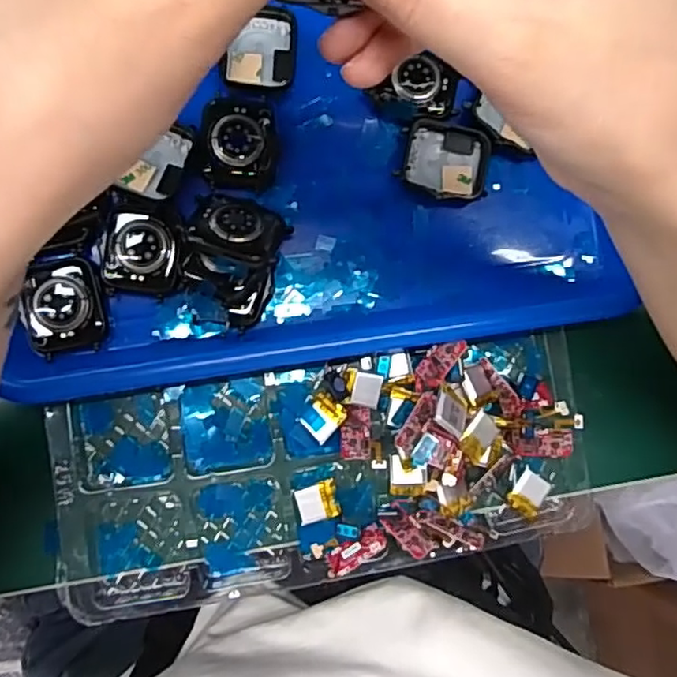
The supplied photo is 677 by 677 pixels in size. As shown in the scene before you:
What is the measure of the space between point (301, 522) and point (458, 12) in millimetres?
241

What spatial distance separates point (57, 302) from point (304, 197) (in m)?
0.13

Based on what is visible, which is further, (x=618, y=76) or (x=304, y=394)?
(x=304, y=394)

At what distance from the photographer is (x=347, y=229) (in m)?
0.31

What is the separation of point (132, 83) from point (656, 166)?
0.13 metres

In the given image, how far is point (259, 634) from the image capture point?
1.146ft

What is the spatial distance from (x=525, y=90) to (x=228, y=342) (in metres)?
0.19

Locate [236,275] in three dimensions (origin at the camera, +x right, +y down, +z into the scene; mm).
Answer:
(-47, -29, 281)

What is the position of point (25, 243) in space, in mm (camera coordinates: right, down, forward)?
(-63, -19, 124)

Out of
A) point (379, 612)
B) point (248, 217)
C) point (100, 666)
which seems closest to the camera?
point (248, 217)

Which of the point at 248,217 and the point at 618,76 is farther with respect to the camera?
the point at 248,217

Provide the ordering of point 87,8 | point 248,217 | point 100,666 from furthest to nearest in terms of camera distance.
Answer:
point 100,666 > point 248,217 > point 87,8

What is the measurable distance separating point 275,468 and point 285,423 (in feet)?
0.07

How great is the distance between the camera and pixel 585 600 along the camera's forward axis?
3.359ft

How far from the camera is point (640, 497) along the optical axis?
74.2cm

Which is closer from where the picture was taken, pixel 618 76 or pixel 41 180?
pixel 41 180

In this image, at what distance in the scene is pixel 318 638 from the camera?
335mm

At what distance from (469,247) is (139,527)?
219 mm

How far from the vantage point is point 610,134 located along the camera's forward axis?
153 mm

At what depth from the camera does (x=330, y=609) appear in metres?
0.35

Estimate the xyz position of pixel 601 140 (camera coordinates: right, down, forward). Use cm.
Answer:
(6.6, -5.0, 15.4)

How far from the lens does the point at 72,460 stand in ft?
0.97

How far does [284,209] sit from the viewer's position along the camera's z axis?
0.997 feet
